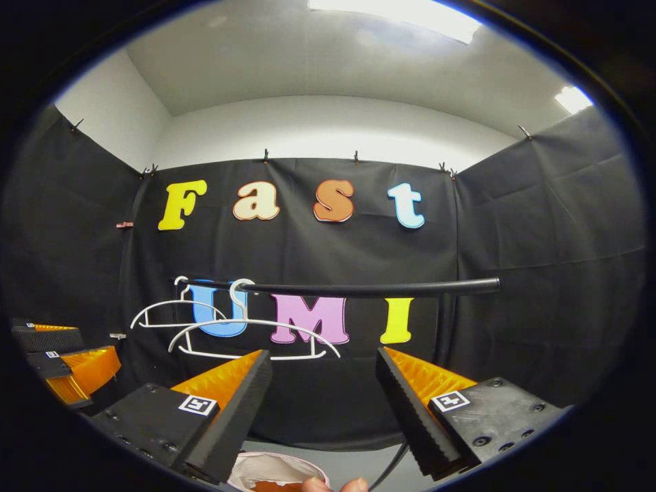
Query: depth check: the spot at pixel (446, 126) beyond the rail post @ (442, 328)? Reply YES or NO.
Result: YES
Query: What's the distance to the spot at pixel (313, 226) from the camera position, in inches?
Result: 40.2 inches
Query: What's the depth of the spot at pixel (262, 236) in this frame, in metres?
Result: 0.984 metres
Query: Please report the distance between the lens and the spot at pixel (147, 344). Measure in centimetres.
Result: 74.2 centimetres
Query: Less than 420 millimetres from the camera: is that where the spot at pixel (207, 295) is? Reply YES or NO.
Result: NO
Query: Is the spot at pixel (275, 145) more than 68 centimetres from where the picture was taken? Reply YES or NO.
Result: YES
